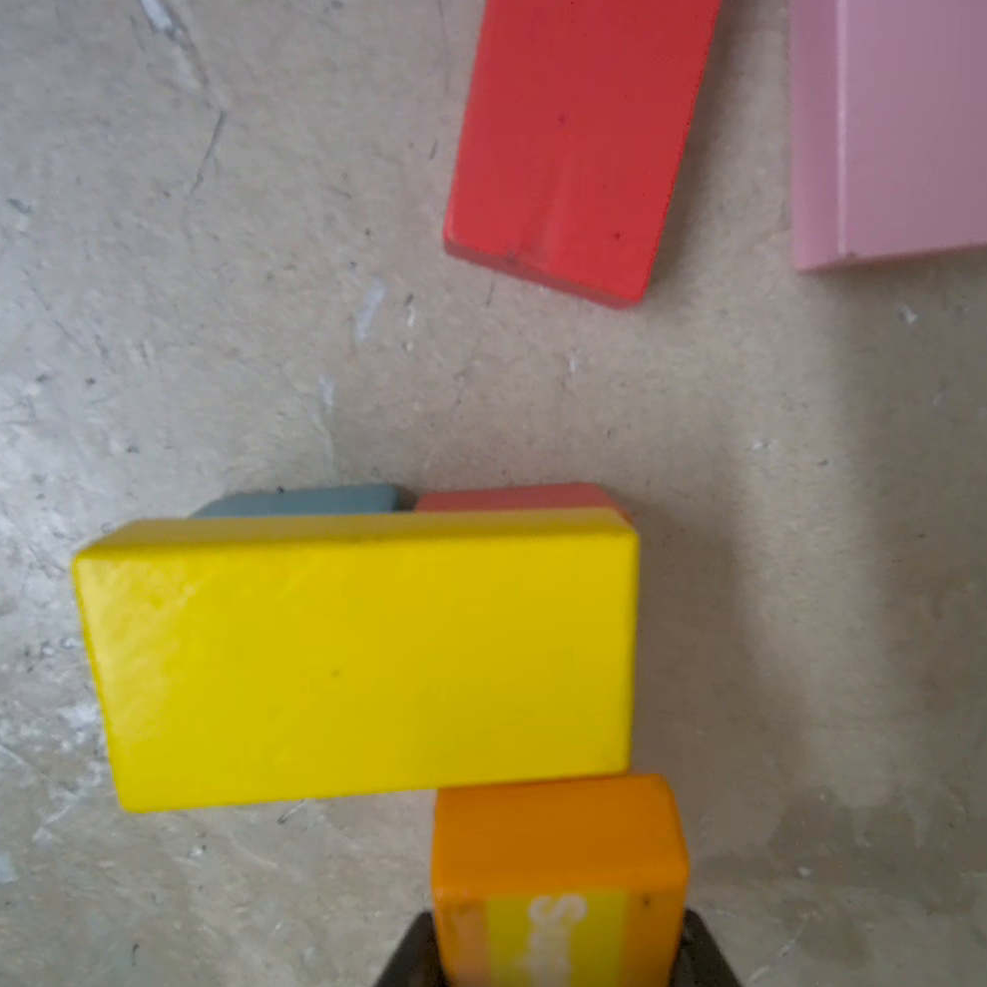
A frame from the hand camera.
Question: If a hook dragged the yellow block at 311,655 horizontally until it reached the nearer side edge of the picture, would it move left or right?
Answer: Left.

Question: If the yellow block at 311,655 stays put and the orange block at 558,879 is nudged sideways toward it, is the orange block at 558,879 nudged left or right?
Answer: Left.

